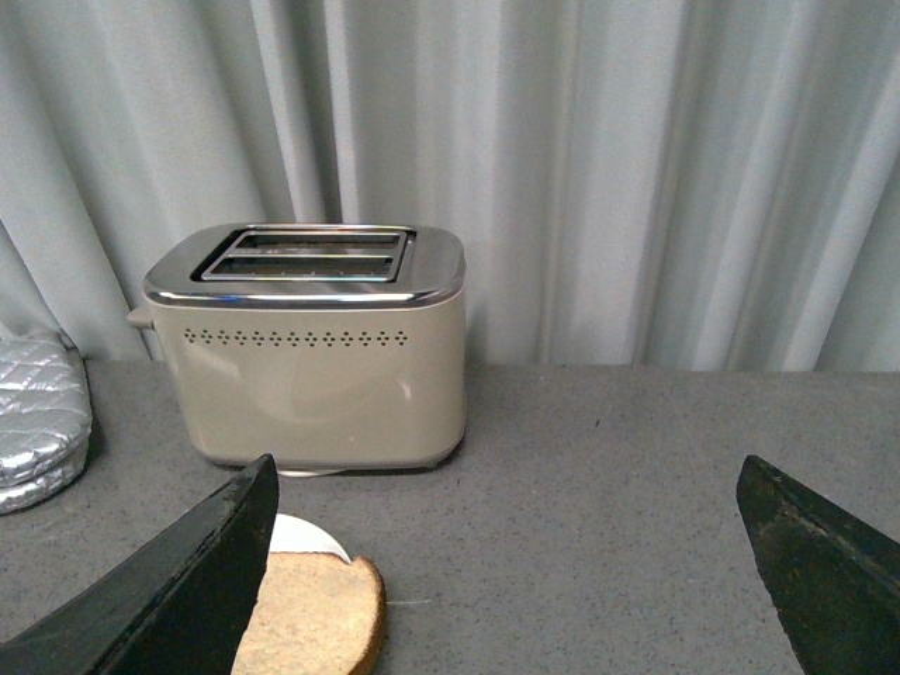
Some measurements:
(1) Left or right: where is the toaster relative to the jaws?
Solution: left
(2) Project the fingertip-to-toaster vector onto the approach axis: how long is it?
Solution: 0.287 m
